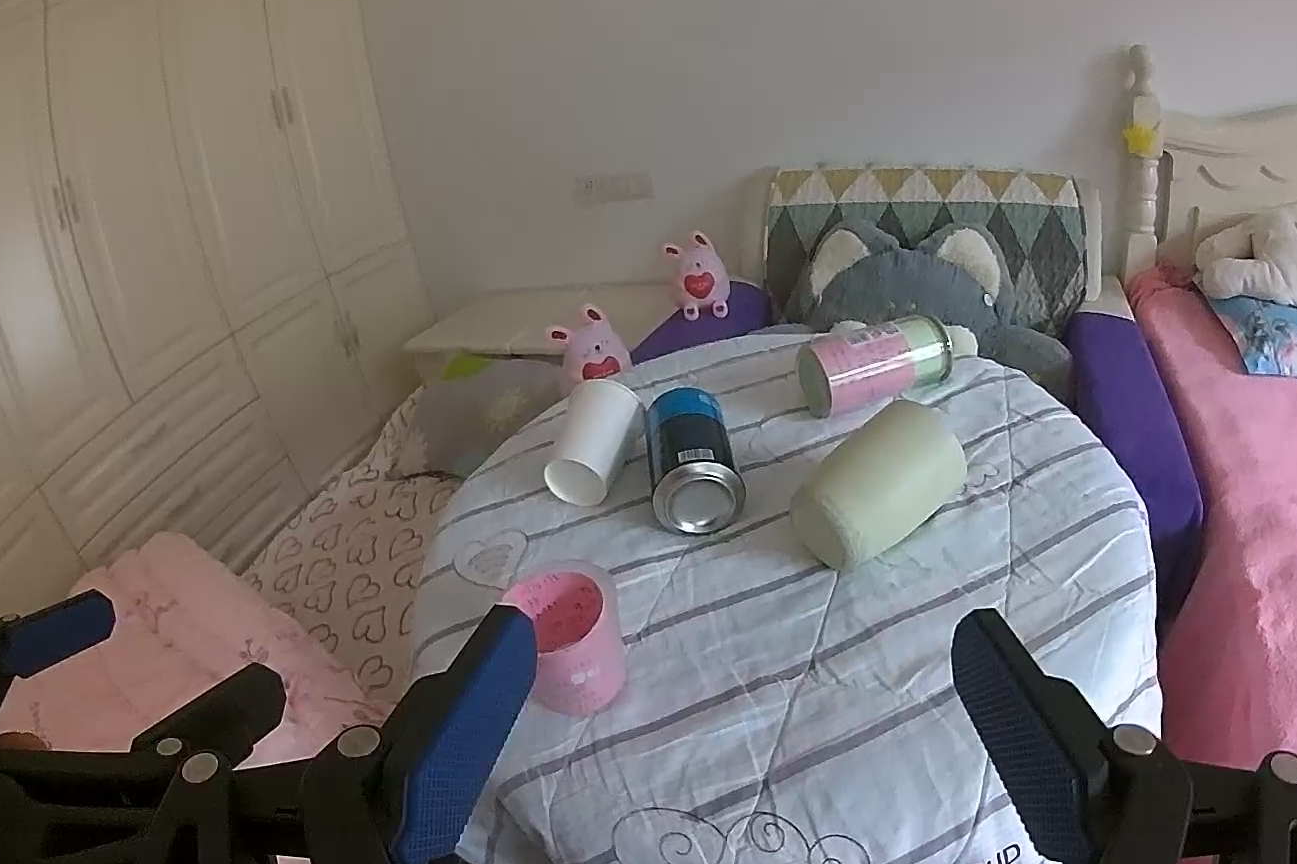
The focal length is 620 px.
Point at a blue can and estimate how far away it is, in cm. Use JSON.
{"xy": [699, 493], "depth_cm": 41.4}
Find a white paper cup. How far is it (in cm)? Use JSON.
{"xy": [604, 412], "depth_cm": 48.2}
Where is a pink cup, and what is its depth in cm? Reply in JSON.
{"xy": [571, 601], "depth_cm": 33.9}
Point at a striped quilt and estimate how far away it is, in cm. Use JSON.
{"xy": [788, 782], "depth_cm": 26.7}
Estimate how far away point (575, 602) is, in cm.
33.9
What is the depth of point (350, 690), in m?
0.667
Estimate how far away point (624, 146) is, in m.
1.468
